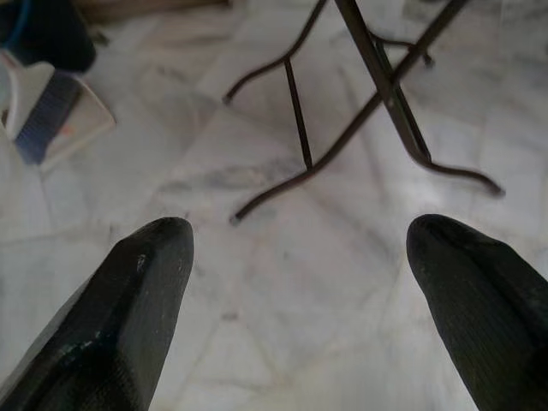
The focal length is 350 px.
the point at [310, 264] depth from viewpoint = 80 cm
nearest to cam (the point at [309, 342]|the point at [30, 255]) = The point at [309, 342]
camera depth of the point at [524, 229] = 79 cm
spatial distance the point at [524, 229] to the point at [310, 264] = 50 cm
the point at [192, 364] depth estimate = 71 cm
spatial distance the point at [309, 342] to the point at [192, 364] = 24 cm
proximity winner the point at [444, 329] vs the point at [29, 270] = The point at [444, 329]
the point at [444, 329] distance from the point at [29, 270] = 101 cm
